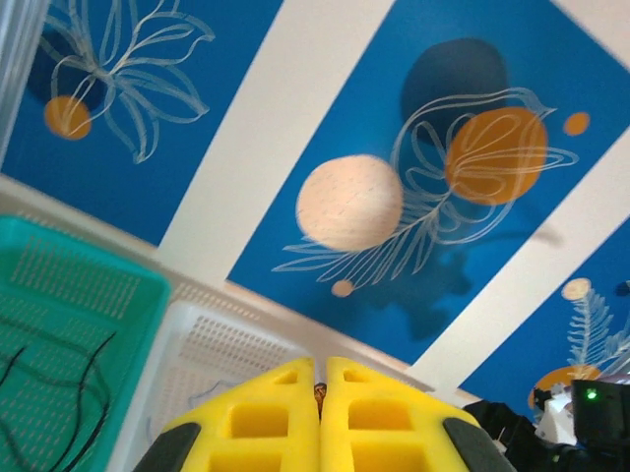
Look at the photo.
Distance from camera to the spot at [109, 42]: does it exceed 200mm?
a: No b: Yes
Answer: b
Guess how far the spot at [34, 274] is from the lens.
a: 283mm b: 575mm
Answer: b
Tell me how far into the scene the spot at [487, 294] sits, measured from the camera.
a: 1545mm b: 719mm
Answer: b
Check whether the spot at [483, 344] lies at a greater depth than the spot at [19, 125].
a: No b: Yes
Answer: b
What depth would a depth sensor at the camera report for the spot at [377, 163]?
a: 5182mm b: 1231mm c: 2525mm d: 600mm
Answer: d
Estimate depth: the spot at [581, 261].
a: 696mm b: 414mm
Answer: a
